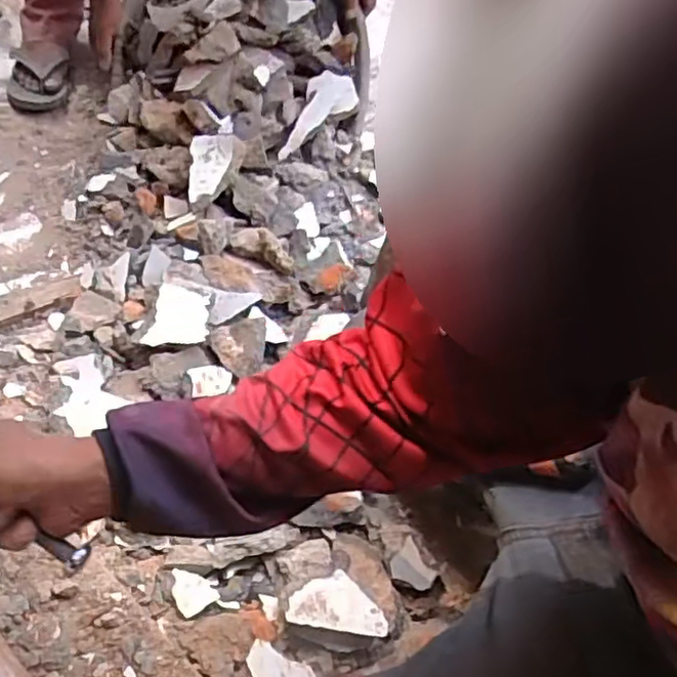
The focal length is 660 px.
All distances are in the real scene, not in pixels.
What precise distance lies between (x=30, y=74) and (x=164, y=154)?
1.074 feet

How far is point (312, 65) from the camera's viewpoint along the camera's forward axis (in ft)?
3.628

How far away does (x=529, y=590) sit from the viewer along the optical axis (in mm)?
538

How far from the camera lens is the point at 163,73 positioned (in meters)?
0.998

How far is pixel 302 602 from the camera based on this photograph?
651 mm

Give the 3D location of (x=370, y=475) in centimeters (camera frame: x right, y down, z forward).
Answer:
(1.4, 8.7, 41.9)

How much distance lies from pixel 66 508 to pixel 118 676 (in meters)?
0.275

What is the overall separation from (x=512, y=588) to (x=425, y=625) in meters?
0.191

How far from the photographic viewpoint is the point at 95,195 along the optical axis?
93.2cm

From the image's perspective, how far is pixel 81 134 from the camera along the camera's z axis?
3.425 ft

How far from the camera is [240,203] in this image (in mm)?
934

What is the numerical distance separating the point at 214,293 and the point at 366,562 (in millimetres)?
364

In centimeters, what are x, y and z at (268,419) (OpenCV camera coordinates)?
(-4.8, 5.1, 40.6)

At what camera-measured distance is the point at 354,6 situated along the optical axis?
1.133 metres

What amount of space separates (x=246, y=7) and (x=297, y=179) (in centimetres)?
28.3

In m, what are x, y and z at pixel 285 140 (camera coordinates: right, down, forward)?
(-0.099, -0.293, 1.055)

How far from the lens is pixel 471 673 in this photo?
1.673ft
